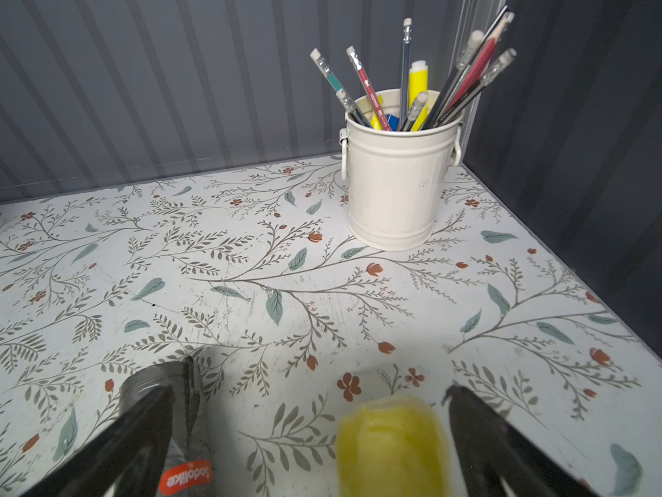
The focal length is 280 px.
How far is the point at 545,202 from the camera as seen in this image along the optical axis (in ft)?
1.11

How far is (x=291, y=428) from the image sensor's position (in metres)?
0.18

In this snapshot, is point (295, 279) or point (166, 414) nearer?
point (166, 414)

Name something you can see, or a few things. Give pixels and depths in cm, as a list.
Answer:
- yellow roll (393, 447): 13.7 cm

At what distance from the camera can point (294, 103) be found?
40.8 cm

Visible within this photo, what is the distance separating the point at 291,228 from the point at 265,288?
0.276ft

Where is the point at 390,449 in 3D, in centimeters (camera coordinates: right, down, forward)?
(2.8, 8.9, 13.7)

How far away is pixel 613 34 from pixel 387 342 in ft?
1.02

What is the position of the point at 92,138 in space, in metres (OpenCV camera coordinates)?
(-0.357, -0.153, 0.388)

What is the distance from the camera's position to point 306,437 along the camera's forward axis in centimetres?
18.0

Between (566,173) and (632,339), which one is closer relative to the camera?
(632,339)

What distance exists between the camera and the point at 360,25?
36.1 centimetres

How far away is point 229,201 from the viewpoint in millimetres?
363

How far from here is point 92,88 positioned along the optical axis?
349mm

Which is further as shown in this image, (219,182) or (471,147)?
(471,147)

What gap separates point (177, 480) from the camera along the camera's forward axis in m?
0.13

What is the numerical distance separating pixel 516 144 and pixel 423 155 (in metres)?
0.23

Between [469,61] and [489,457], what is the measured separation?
207 mm
